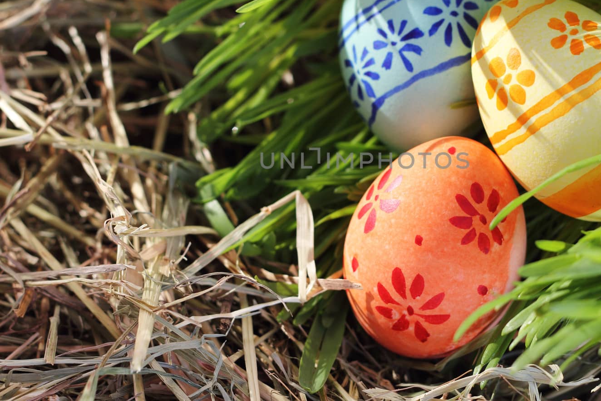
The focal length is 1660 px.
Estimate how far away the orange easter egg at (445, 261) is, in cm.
37.6
